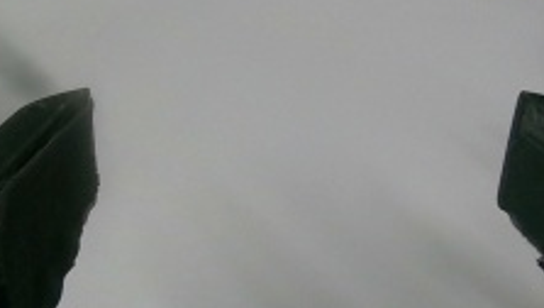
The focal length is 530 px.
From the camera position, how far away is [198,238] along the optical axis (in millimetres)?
264

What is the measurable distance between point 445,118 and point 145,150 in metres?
0.170

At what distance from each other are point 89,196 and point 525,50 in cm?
31.0

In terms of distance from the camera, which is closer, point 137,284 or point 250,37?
point 137,284

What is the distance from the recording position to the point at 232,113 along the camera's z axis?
31.7cm

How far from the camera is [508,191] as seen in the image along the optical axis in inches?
3.79

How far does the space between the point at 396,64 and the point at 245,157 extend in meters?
0.114

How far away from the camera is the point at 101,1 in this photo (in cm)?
41.7

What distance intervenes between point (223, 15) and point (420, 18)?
140 mm

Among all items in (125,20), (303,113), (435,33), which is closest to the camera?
(303,113)

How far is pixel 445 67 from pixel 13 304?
30.1cm

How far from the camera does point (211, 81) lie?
33.8 cm

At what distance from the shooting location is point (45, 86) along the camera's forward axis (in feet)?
1.156

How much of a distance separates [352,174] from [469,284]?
75 millimetres

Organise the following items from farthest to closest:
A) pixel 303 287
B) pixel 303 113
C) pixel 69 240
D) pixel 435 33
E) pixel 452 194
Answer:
pixel 435 33 > pixel 303 113 > pixel 452 194 > pixel 303 287 > pixel 69 240

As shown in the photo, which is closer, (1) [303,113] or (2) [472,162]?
(2) [472,162]

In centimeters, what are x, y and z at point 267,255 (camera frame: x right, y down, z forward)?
(-0.3, 4.6, 25.3)

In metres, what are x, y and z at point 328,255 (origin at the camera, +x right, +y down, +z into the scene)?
(0.025, 0.046, 0.250)

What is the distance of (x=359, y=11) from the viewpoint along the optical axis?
0.371m

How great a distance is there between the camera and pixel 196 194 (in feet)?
0.920

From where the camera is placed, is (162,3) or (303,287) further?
(162,3)

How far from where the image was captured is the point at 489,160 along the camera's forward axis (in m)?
0.276

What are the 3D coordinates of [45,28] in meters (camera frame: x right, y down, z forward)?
(-0.179, -0.099, 0.401)
